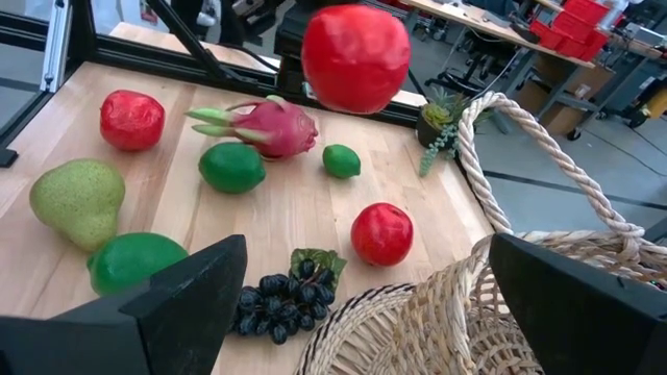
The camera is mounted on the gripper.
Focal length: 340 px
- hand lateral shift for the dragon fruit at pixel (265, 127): 0.112 m to the left
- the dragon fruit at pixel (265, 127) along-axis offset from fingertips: 0.389 m
